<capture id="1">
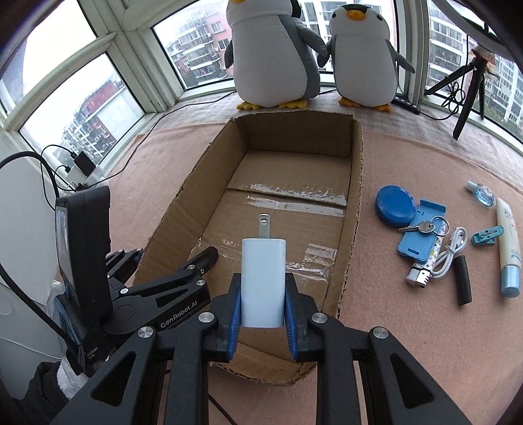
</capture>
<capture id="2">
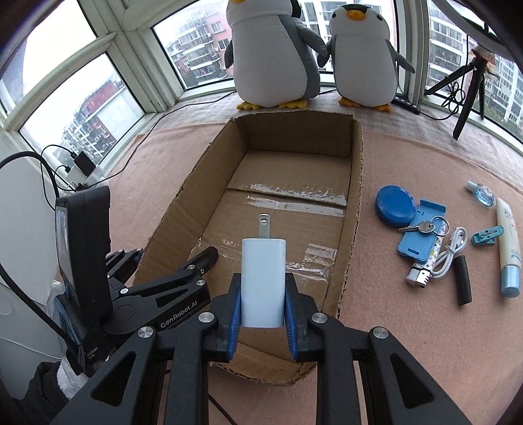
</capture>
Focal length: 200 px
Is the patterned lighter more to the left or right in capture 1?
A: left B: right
B: right
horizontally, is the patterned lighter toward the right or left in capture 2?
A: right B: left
A: right
